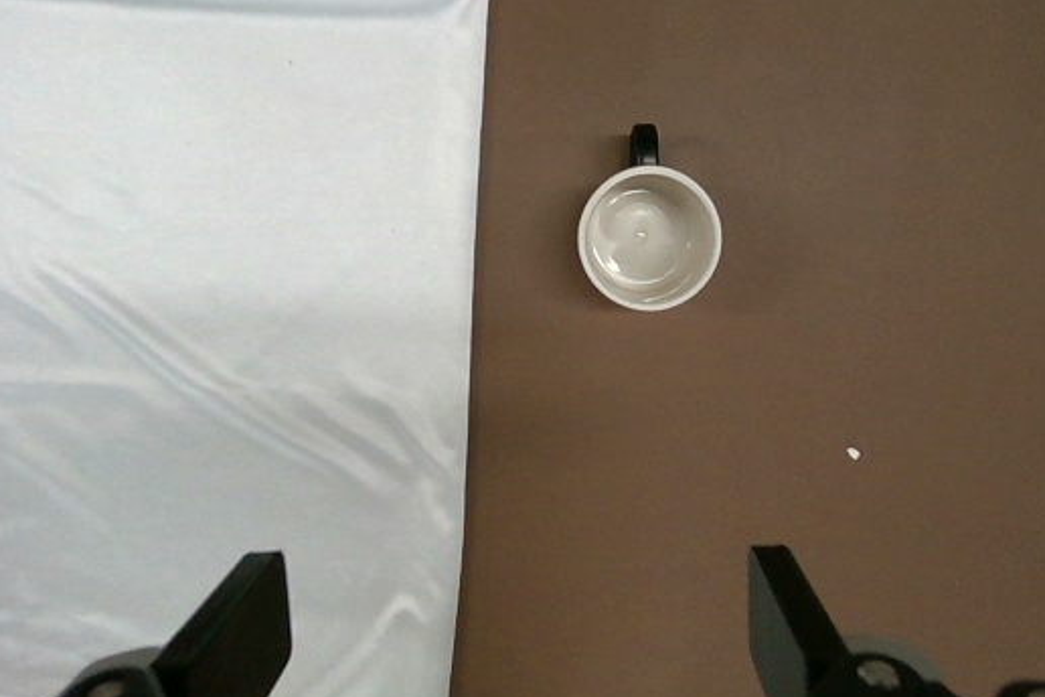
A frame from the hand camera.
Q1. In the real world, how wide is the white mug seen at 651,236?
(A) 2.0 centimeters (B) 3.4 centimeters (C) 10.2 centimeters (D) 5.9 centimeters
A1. C

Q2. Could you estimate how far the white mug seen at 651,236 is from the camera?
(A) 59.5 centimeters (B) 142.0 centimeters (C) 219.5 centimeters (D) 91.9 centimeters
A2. A

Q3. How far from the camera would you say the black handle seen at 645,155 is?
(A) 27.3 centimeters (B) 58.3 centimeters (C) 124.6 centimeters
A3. B

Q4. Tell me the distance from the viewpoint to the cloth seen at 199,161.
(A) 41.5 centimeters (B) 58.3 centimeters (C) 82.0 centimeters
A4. B

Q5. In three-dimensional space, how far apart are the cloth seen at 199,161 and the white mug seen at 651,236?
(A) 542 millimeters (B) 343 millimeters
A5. B

